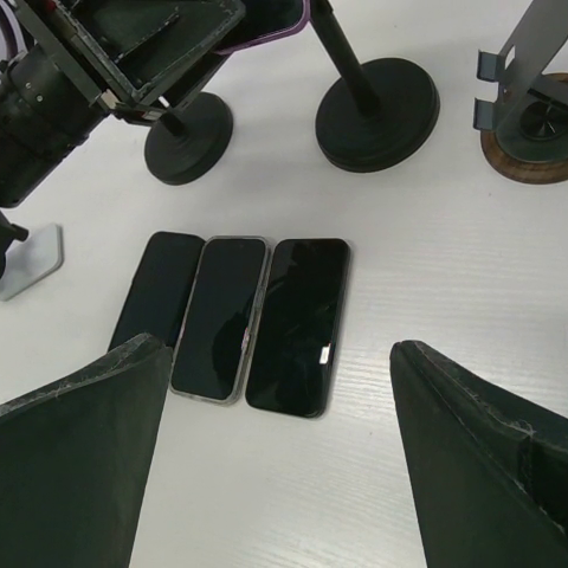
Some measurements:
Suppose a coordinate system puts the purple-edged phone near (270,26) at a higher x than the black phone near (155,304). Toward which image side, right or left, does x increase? right
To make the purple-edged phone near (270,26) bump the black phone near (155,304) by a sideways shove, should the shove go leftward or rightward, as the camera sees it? leftward
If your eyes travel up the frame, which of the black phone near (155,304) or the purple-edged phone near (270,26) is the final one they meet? the purple-edged phone
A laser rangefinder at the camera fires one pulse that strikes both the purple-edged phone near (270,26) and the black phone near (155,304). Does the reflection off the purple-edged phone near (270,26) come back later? no
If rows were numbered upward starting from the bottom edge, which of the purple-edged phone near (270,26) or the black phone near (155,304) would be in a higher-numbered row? the purple-edged phone
